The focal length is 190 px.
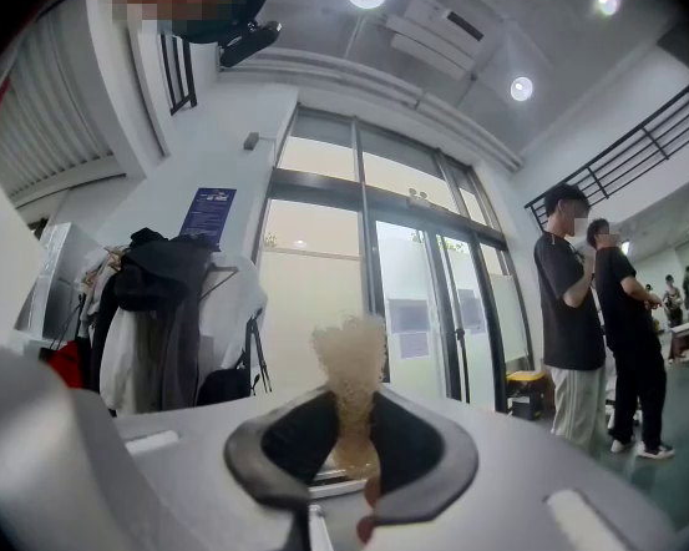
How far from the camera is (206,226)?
1050 mm

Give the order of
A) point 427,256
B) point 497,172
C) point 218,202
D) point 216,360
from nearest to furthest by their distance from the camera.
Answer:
point 216,360 → point 218,202 → point 427,256 → point 497,172

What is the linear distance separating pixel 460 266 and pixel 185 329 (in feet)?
8.162

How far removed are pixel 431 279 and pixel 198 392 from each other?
1985 millimetres

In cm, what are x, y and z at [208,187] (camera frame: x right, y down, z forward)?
(-98.3, -64.4, 115.0)

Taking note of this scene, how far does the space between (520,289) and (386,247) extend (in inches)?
95.31

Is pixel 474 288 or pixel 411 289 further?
pixel 474 288

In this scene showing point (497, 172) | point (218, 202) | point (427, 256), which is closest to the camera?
point (218, 202)

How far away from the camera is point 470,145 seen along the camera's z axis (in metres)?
2.928

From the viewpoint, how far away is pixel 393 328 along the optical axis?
4.932 ft

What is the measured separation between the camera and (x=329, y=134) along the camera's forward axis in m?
2.384

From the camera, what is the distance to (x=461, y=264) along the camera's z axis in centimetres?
204.4

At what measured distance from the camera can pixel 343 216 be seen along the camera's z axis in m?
1.839

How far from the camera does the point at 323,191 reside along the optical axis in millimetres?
1743

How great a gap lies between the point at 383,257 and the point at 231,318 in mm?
1376

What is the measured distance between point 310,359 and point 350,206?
148.3 centimetres

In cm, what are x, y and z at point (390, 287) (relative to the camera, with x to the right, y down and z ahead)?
(41.3, 10.5, 164.2)

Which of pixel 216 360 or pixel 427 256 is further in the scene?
pixel 427 256

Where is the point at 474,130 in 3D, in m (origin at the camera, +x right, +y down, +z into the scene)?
(2.431, -2.882, 2.670)

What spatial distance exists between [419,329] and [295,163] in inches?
85.22

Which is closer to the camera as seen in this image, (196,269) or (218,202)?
(196,269)

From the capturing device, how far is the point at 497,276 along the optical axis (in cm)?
223.1

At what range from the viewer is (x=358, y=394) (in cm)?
7.9
